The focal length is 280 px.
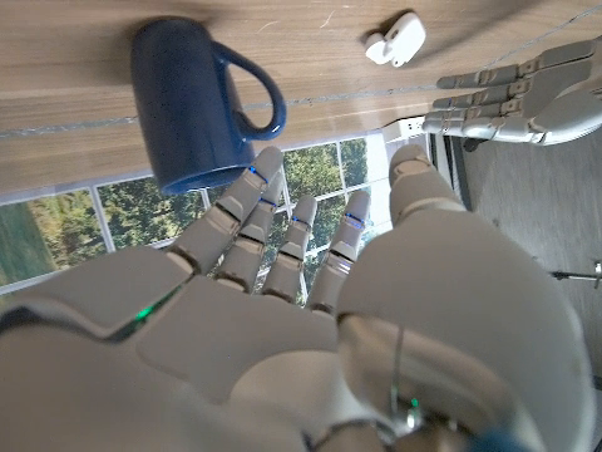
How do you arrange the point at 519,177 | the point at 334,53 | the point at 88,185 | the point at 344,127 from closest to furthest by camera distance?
the point at 334,53 → the point at 88,185 → the point at 344,127 → the point at 519,177

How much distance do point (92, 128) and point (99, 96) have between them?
0.081 meters

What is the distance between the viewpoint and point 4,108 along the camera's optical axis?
0.245 metres

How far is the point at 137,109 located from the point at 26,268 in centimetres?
47.5

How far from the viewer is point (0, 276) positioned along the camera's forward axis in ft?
1.530

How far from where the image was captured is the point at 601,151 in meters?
1.425

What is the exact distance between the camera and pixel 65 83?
237 mm

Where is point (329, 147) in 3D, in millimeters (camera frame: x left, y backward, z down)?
(-79, -792, -202)

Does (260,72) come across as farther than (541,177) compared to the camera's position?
No

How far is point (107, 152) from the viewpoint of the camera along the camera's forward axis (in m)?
0.421

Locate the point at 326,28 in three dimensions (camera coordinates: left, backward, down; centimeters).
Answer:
(-2.4, -27.2, -17.3)

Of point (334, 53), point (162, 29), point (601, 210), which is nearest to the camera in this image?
point (162, 29)

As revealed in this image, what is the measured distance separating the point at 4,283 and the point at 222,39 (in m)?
0.553

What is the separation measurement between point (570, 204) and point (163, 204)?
6.652ft

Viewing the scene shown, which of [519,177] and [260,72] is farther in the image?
[519,177]

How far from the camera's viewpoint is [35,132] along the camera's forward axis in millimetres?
301

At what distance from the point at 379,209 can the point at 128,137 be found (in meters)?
0.719

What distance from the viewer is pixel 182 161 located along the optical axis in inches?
7.96

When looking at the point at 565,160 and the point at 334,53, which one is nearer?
the point at 334,53

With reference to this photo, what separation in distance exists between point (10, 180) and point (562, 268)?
7.684 feet

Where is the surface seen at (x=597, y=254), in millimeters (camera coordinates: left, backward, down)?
(-1587, -1517, 142)

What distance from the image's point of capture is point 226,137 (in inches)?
8.31

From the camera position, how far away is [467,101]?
0.384 m
